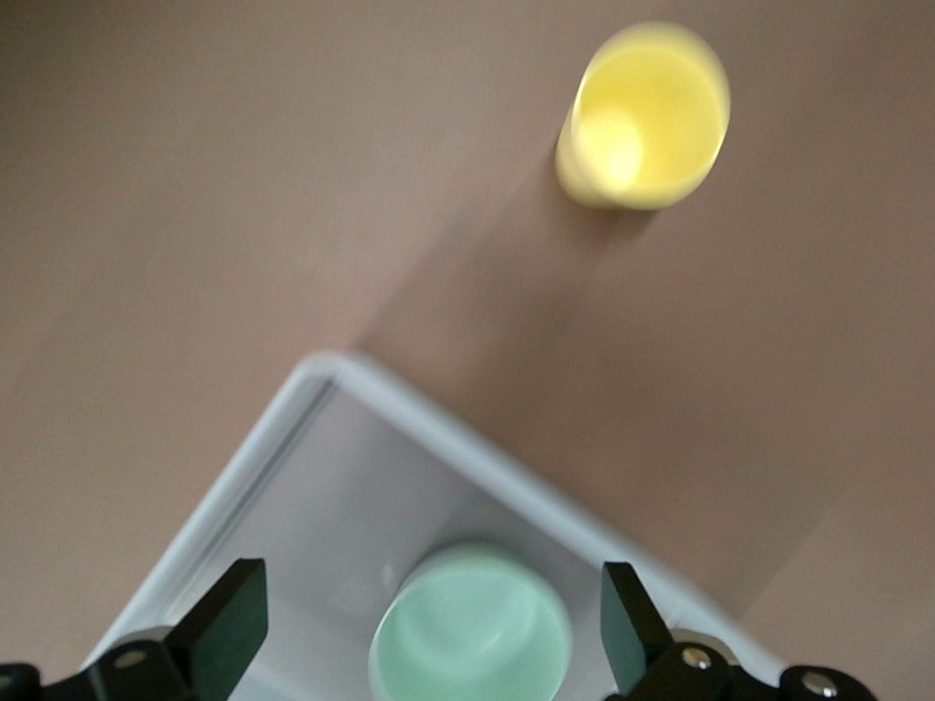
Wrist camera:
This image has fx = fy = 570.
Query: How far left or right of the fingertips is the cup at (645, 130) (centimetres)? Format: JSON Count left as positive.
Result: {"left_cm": -11.1}
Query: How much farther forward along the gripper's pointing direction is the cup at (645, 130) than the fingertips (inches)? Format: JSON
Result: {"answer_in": 7.2}
